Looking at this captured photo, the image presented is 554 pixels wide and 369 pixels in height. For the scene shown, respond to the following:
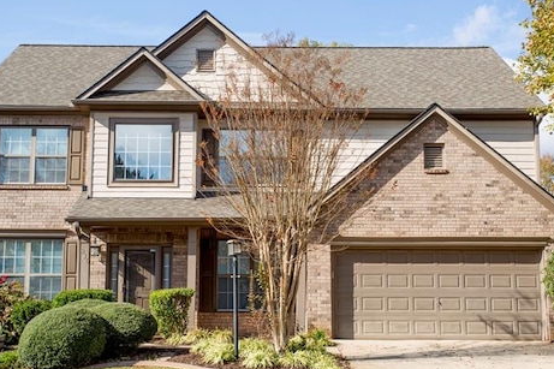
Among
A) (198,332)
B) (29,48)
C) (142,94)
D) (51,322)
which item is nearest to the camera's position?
(51,322)

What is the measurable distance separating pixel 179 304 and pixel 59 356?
4020 millimetres

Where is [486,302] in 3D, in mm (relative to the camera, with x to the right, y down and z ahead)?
(5173, 2917, 15010)

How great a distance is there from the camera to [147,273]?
16.2 meters

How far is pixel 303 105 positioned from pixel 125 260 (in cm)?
729

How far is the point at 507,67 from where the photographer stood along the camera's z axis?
1983cm

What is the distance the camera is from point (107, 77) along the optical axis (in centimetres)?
1609

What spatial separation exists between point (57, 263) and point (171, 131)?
4727 millimetres

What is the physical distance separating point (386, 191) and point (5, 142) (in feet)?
34.2

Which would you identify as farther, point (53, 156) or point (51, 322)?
point (53, 156)

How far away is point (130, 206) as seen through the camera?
15.5m

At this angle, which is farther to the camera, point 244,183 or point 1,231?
point 1,231

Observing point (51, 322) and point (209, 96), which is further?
point (209, 96)

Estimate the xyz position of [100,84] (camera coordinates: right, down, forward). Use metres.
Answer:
(-4.67, -2.63, 16.00)

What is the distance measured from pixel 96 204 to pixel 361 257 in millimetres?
6886

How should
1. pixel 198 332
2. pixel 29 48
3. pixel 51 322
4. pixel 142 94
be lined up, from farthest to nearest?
pixel 29 48 > pixel 142 94 > pixel 198 332 > pixel 51 322

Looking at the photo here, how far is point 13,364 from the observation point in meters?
10.6

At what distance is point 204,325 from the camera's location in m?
16.0

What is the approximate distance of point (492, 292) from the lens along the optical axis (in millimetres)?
15053

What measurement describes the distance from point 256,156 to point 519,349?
7350 millimetres

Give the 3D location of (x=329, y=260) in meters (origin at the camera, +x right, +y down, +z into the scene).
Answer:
(1.30, 1.87, 14.92)

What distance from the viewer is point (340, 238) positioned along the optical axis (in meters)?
15.0

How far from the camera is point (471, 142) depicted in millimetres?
15210
